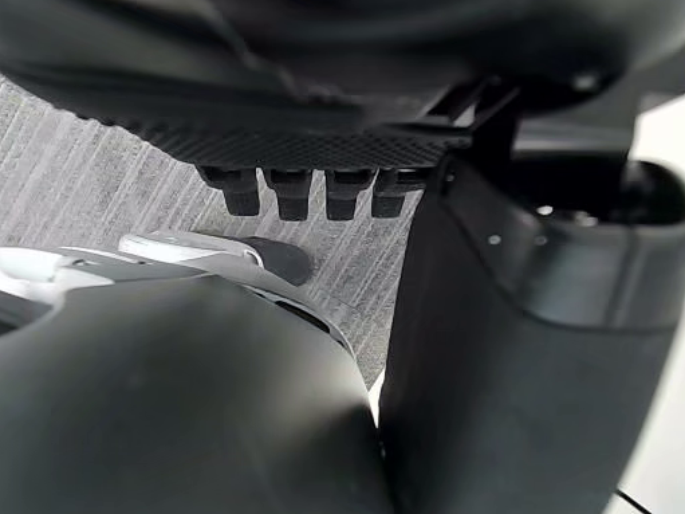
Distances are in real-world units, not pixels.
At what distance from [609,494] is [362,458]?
0.04 metres

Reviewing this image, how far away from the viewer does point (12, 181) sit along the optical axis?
578 millimetres

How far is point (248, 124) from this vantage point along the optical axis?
6.2cm

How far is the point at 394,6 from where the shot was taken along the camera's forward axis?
0.04m

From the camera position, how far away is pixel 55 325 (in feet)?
0.22

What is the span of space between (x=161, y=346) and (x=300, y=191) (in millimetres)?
73

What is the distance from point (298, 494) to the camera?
0.194 feet

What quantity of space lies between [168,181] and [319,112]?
610 mm

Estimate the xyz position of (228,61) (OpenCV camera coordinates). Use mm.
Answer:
(-14, -23, 48)

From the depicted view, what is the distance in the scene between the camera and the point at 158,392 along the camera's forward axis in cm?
6.2

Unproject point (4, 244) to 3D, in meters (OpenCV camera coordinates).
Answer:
(-0.514, -0.018, 0.587)

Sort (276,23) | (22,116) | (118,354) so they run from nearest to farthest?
(276,23) < (118,354) < (22,116)

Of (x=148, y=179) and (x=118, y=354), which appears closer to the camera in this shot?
(x=118, y=354)

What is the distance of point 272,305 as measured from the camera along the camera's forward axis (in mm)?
100

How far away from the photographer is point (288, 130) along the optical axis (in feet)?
0.21

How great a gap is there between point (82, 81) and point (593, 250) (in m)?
0.06

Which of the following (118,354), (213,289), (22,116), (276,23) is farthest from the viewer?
(22,116)

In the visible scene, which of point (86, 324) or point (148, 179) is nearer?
point (86, 324)

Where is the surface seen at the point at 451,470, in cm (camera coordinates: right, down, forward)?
(1.6, 3.1, 5.8)

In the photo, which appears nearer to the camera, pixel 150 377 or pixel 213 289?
pixel 150 377

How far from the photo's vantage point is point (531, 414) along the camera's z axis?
5.0 cm
